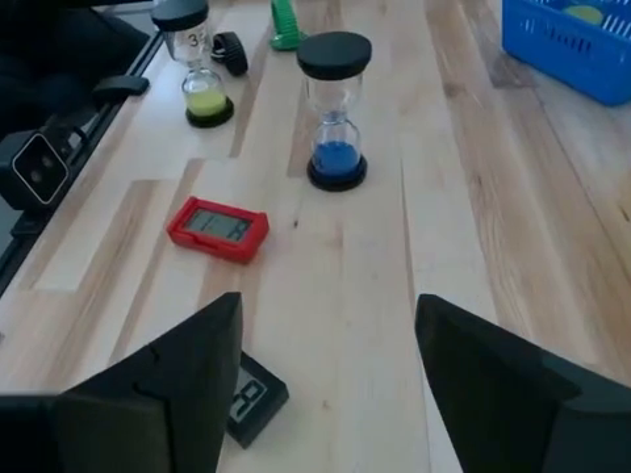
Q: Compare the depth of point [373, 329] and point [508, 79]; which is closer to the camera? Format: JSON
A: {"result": "point [373, 329]"}
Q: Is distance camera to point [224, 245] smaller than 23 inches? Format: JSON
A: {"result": true}
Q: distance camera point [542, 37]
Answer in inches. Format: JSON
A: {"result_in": 15.5}
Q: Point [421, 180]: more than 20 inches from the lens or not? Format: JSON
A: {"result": false}
